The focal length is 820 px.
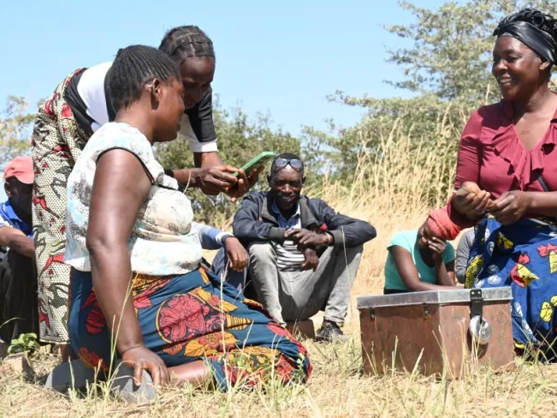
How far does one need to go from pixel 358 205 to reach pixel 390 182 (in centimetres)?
60

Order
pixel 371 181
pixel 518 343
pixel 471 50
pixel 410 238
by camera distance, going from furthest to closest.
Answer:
pixel 471 50
pixel 371 181
pixel 410 238
pixel 518 343

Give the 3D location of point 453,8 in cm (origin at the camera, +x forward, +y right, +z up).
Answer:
(2676, 576, 657)

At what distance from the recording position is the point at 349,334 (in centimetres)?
574

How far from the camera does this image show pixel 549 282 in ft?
12.9

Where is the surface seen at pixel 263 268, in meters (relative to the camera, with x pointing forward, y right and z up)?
(5.89, -0.11, -0.43)

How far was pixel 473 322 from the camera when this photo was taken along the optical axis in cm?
344

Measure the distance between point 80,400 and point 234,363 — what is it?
0.57 meters

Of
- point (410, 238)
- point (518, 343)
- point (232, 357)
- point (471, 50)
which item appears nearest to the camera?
point (232, 357)

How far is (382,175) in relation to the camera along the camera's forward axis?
10.5 meters

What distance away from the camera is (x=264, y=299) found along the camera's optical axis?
5.87 meters

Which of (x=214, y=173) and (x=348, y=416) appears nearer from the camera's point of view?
(x=348, y=416)

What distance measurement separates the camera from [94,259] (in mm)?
2894

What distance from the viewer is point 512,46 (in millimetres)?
4008

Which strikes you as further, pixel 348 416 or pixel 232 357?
pixel 232 357

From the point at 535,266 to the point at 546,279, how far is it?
0.27 ft

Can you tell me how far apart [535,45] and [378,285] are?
192 inches

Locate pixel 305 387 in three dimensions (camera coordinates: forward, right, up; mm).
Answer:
(2900, 94, -635)

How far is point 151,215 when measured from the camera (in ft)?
10.2

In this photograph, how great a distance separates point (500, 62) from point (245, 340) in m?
1.96

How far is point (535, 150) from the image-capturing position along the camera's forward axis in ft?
13.2

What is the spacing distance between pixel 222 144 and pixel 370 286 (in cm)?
506

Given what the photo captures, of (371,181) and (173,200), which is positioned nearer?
(173,200)
